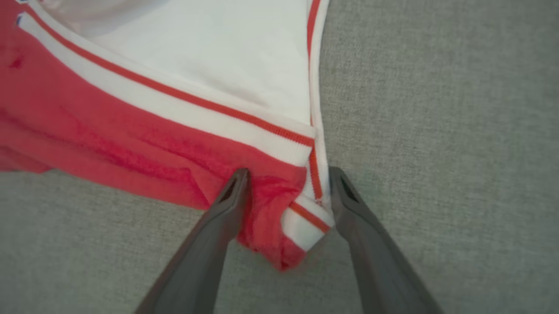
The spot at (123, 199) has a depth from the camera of 104 millimeters.
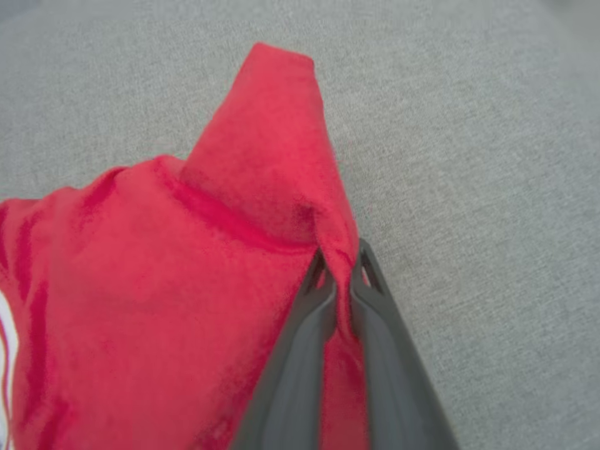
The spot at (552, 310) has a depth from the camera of 138 millimeters.
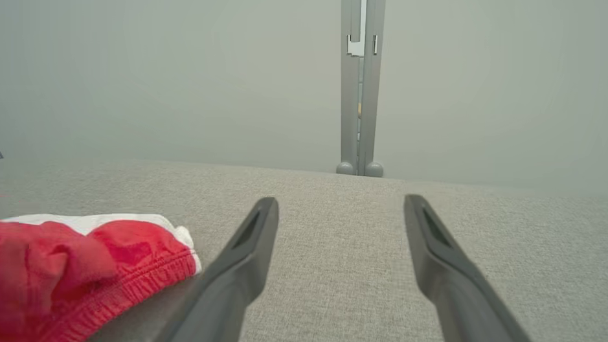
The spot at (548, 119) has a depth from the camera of 575 millimeters.
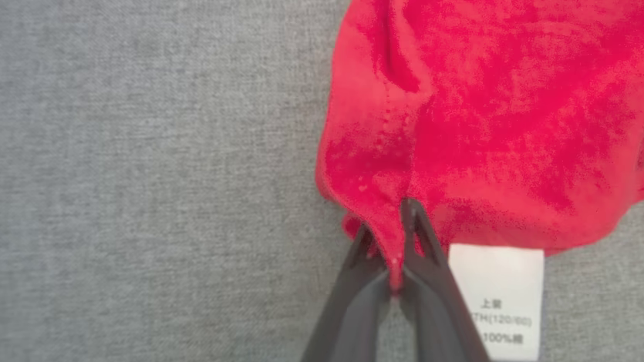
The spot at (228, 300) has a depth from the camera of 112 millimeters.
